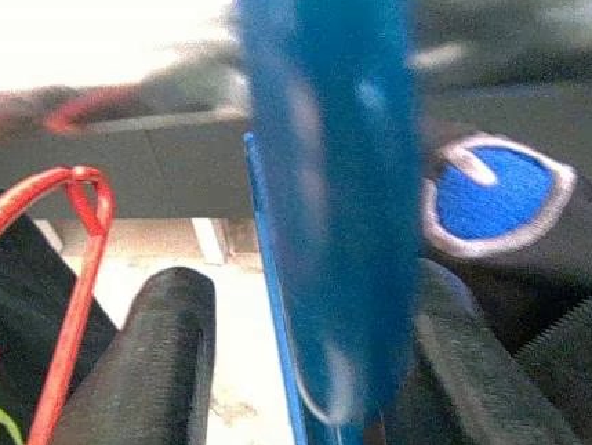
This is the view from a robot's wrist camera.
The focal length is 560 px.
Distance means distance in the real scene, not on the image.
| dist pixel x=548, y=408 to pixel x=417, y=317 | 19 millimeters |
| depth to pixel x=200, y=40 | 87 millimeters |
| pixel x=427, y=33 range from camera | 71 millimeters |
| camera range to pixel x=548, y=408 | 65 millimeters |
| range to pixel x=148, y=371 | 64 millimeters |
